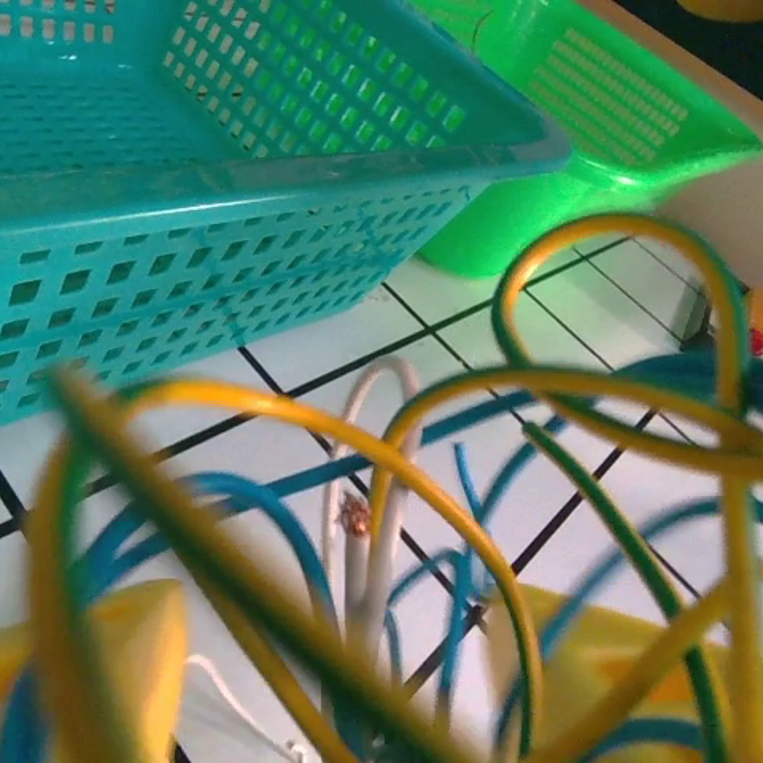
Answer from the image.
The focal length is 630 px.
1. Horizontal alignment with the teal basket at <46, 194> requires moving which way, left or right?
left
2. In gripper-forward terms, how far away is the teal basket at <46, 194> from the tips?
about 2.7 cm
